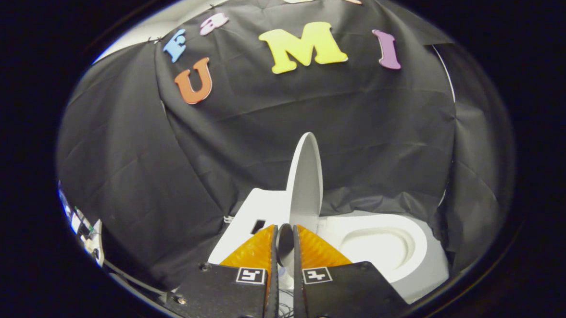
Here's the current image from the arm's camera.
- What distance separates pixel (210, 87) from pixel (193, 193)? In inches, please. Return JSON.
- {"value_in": 36.2}
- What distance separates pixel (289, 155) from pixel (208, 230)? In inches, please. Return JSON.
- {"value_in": 43.4}
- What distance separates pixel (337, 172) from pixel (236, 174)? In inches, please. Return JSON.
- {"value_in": 28.9}
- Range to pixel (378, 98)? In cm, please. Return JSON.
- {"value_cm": 62.5}
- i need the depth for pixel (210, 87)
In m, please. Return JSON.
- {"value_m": 0.778}
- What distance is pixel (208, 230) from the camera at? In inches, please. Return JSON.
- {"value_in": 46.4}
